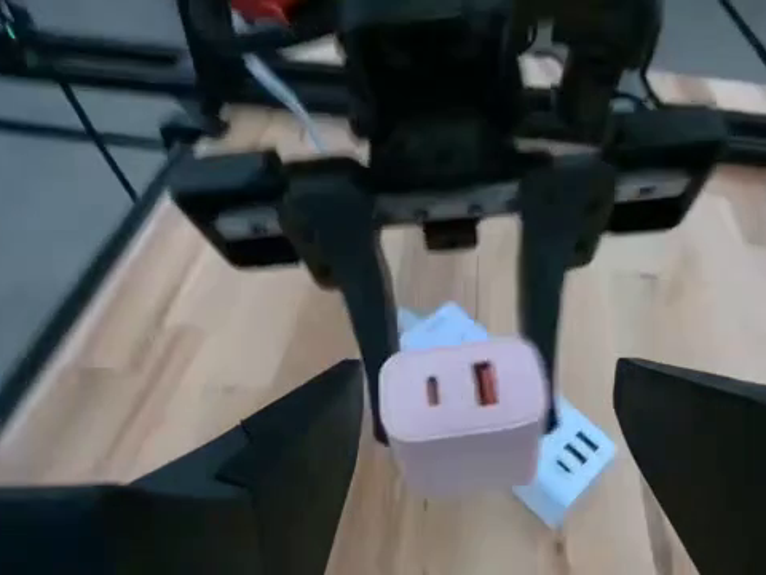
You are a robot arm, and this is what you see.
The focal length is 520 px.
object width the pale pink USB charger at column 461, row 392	4.0 centimetres
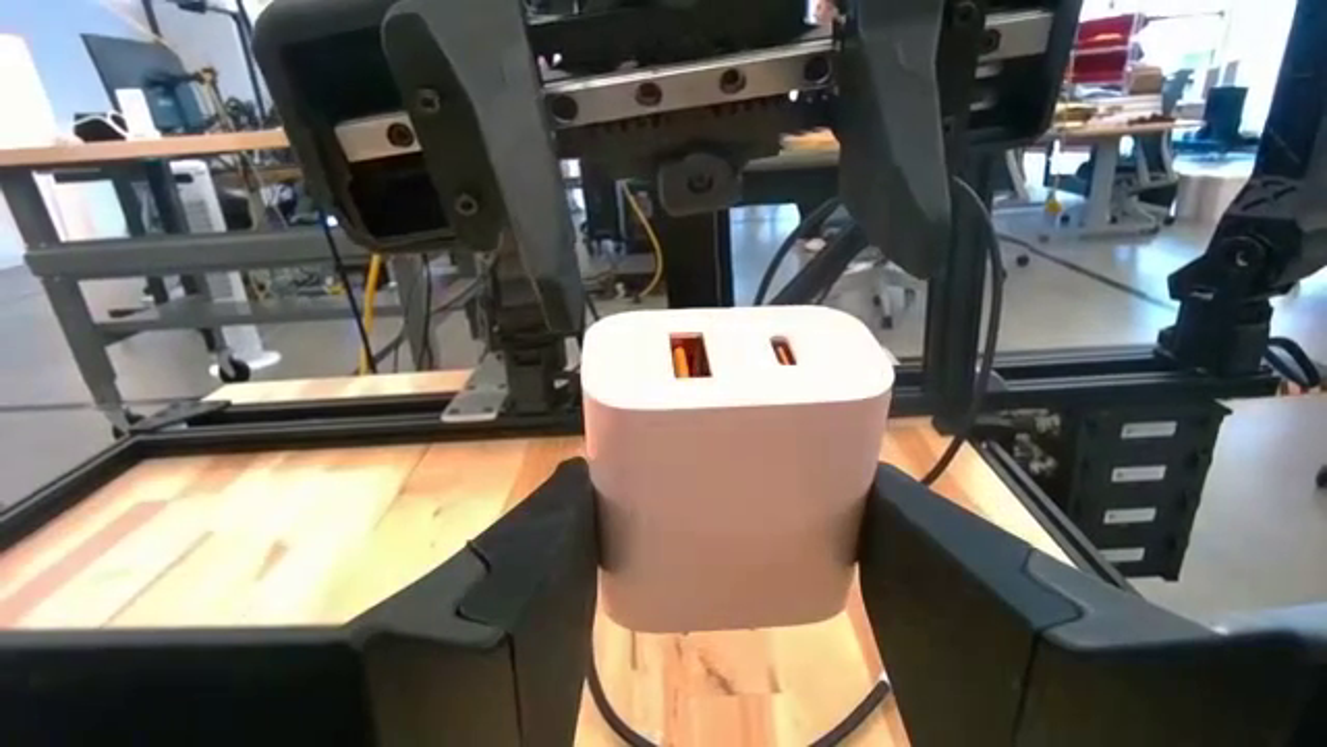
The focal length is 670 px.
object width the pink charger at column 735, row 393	3.9 centimetres
